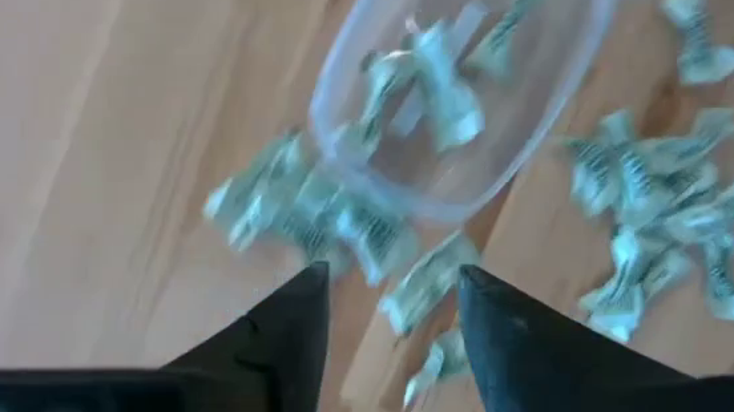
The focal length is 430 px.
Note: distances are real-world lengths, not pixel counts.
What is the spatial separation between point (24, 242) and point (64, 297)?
0.110 ft

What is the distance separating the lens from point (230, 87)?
0.716 feet

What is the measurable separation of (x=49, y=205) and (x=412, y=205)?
7.31 inches

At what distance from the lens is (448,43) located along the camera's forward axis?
227mm

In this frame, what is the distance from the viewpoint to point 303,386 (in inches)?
3.10

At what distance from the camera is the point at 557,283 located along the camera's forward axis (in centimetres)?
25.0

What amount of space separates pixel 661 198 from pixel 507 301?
7.87 inches

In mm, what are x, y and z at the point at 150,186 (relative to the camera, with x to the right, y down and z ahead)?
(-110, -10, 217)

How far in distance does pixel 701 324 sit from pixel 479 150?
180mm

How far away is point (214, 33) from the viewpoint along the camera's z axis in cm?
21.5

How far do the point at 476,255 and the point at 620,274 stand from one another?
8.5 cm

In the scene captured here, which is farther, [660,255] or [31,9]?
[660,255]

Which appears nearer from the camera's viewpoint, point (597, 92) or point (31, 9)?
point (31, 9)

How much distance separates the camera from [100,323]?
0.22 meters

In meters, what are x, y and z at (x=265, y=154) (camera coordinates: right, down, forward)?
(-0.053, -0.026, 0.223)

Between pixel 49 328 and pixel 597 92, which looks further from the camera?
pixel 597 92

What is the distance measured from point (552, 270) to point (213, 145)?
0.20 meters

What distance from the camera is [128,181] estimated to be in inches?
8.50

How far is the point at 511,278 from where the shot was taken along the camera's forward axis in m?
0.25

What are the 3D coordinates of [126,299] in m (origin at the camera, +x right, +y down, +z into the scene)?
(-0.125, 0.049, 0.221)

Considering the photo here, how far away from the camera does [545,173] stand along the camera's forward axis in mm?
243
